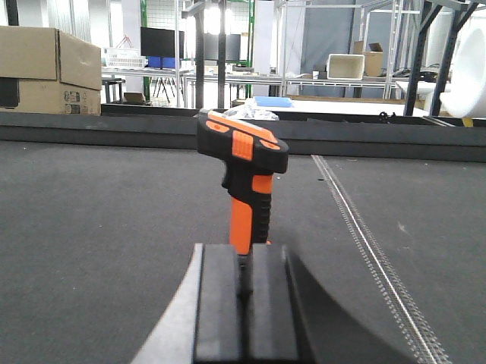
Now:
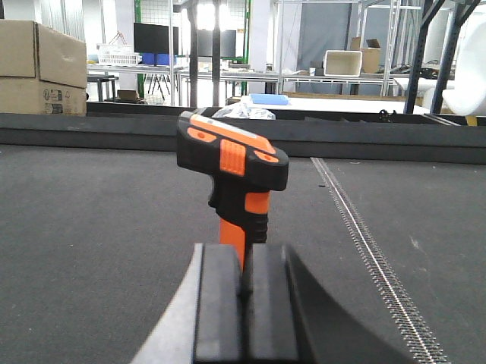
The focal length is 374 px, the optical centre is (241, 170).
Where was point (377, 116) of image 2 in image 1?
[377, 118]
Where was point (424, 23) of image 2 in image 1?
[423, 27]
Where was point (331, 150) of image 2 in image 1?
[333, 149]
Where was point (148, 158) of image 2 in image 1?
[157, 156]
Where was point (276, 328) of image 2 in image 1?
on the gripper
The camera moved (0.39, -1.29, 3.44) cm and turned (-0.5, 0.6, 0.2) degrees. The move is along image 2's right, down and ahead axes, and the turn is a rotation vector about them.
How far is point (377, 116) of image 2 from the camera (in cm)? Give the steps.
Same point in image 1: (377, 118)
Lens distortion: small
Corrected for the turn = (377, 118) rotated by (0.5, -0.6, -0.2) degrees = (373, 114)
Shift in x = 373 - 377 = -4 px, too small to triangulate
Estimated depth: about 184.1 cm
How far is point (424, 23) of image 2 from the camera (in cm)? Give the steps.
Same point in image 1: (423, 27)
Lens distortion: small
Corrected for the turn = (423, 27) rotated by (0.5, -0.6, -0.2) degrees = (418, 23)
Shift in x = 418 - 424 = -6 px, too small to triangulate
Estimated depth: about 182.4 cm
